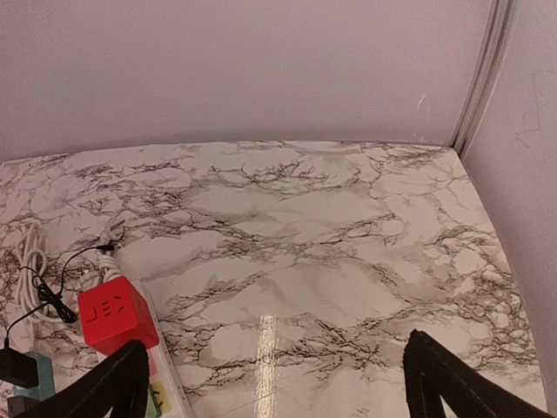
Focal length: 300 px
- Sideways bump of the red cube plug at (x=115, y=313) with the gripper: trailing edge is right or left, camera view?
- right
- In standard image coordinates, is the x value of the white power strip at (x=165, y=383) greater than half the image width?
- no
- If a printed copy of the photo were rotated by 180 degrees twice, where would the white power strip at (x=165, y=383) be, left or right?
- left
